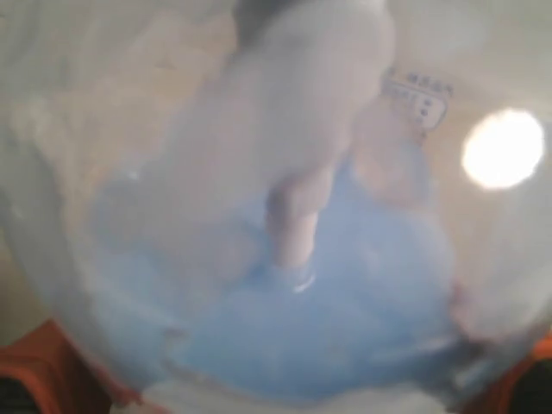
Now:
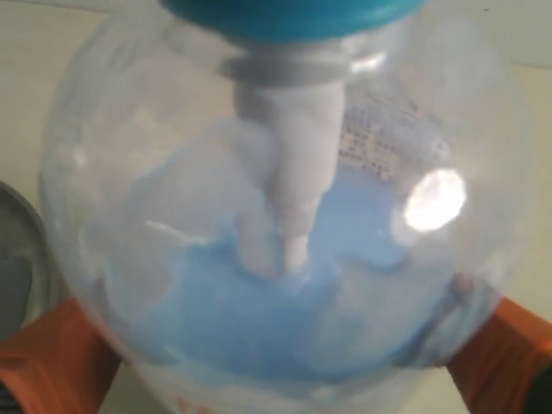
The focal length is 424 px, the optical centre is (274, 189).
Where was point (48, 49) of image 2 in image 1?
out of view
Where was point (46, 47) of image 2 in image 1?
out of view
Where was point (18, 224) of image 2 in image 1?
out of view
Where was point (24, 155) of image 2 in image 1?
out of view
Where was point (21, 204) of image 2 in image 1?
out of view
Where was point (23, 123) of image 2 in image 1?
out of view
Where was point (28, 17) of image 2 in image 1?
out of view
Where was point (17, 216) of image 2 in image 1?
out of view
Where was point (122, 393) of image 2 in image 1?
out of view
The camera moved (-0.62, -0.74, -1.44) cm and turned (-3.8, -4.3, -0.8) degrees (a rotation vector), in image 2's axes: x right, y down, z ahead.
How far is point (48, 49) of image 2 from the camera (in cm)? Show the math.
Same point in image 1: out of view, so can't triangulate
Depth by eye ≈ 38.3 cm
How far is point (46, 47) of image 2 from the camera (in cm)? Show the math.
Same point in image 1: out of view, so can't triangulate
Depth by eye ≈ 38.5 cm
